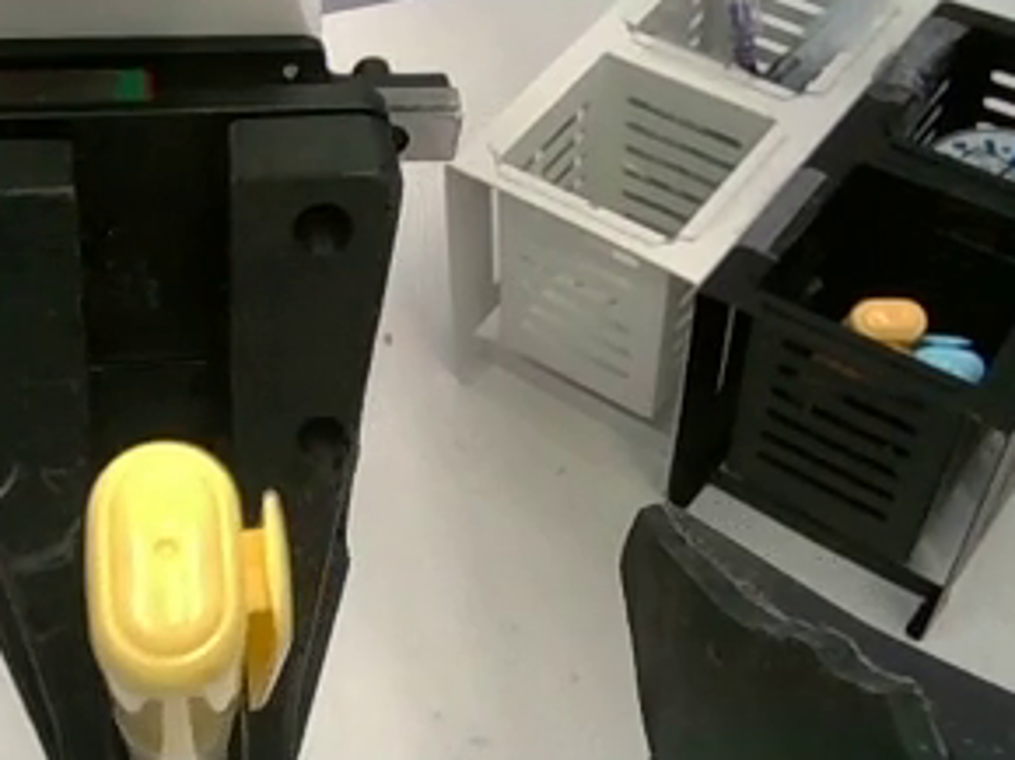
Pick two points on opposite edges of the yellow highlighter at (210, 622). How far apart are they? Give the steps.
Actual span ≈ 1.8 cm
Edges: (91, 629), (290, 619)
Span in pixels = √((290 - 91)² + (629 - 619)²) = 199 px
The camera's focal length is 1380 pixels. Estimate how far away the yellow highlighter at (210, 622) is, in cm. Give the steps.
Distance from the camera = focal length · actual span / span in pixels = 1380 · 1.8 / 199 = 12.5 cm
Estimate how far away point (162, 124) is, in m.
0.176
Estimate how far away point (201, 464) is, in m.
0.125
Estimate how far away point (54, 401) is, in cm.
18.1
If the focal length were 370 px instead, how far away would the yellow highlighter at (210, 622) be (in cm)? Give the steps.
Distance from the camera = focal length · actual span / span in pixels = 370 · 1.8 / 199 = 3.3 cm
